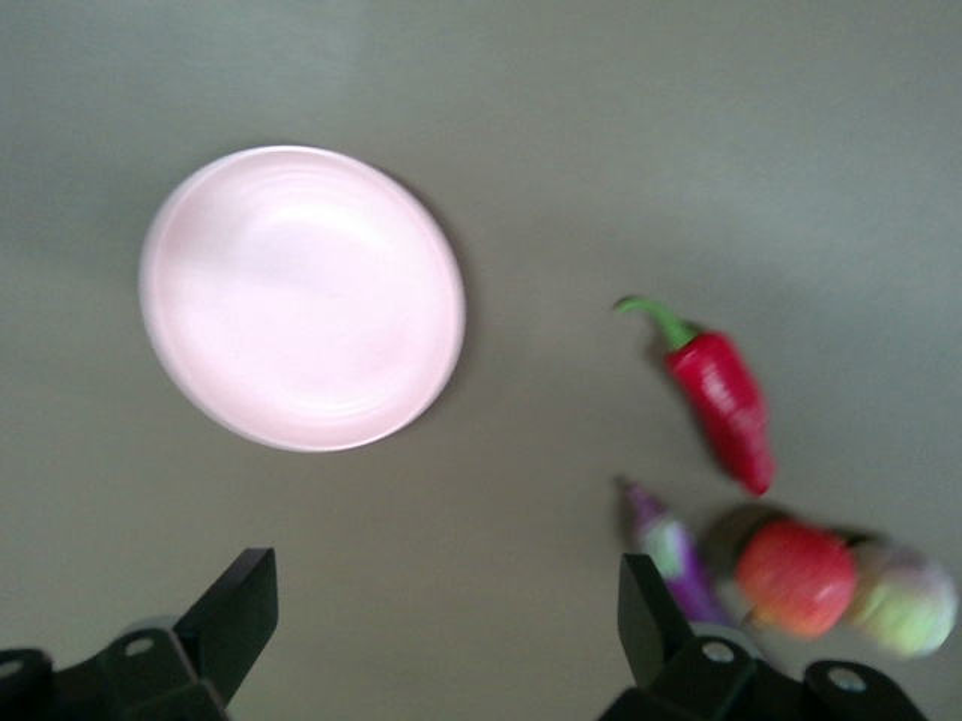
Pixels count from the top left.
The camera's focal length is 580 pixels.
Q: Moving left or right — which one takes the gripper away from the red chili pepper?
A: Left.
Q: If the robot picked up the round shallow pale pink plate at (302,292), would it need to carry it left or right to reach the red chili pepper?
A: Right.
